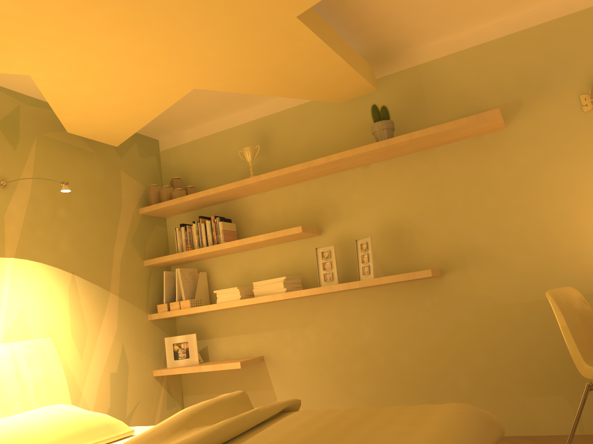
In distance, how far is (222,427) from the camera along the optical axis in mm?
1783

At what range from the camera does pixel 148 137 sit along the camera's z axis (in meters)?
4.16

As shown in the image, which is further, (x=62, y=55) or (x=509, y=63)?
(x=509, y=63)

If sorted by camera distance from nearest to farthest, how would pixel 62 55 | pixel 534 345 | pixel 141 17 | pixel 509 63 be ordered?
pixel 141 17
pixel 62 55
pixel 534 345
pixel 509 63

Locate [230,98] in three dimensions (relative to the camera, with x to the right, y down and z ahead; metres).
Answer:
(-0.47, -0.88, 3.67)

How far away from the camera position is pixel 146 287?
149 inches

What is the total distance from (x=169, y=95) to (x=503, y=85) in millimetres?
1973

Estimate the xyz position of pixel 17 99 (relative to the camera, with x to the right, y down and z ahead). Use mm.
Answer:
(-1708, -754, 3146)

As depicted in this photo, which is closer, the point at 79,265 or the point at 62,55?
the point at 62,55

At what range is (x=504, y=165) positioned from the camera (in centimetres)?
303

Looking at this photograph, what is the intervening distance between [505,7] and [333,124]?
125 cm

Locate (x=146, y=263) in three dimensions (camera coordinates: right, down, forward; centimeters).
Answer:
(-112, 31, 381)

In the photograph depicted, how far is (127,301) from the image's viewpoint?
3604 mm

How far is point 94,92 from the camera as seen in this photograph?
9.10 feet

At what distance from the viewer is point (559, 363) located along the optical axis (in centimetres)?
280

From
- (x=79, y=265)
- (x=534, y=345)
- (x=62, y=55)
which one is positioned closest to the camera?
(x=62, y=55)

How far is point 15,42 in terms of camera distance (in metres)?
2.23

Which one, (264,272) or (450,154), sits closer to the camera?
(450,154)

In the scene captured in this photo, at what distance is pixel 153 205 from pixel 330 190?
52.8 inches

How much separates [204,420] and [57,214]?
1.79 metres

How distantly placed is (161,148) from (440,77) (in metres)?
2.28

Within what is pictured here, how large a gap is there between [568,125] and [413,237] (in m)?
1.08

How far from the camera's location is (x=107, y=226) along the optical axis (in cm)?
358
